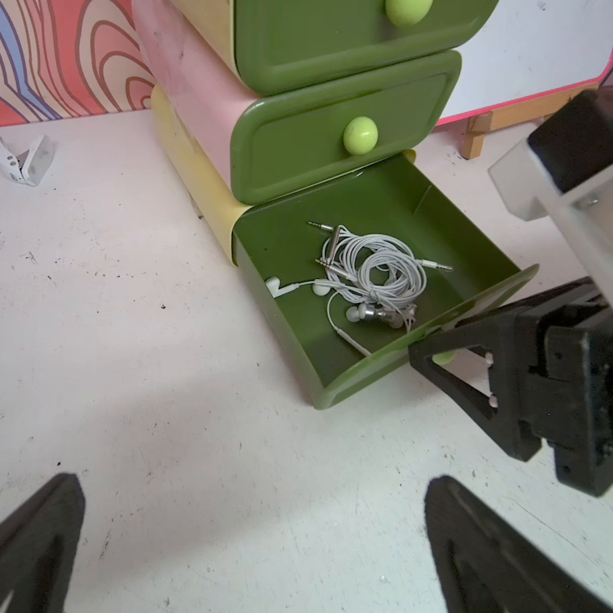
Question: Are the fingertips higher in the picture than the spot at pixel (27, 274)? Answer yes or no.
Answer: No

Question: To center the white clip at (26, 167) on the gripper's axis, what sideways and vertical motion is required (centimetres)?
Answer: Left: 23.6 cm and up: 4.5 cm

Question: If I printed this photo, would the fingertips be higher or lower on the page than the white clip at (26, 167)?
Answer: Lower

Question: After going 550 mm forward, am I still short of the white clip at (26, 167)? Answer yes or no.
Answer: No

